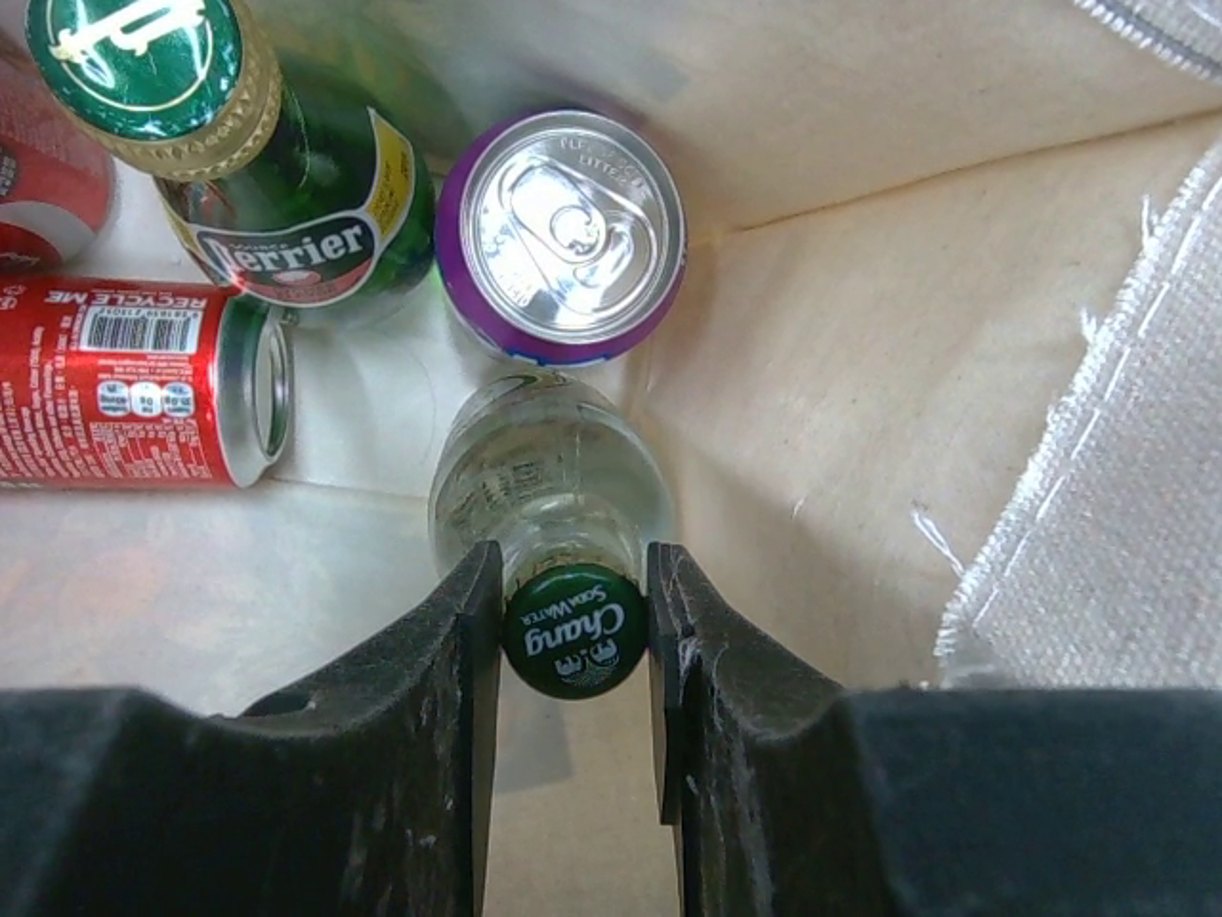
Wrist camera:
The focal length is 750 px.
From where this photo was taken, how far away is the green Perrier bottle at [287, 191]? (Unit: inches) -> 5.6
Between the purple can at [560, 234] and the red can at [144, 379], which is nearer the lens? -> purple can
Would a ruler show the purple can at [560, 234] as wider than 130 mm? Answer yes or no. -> no
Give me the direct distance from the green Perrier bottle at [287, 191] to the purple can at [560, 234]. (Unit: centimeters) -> 6.0
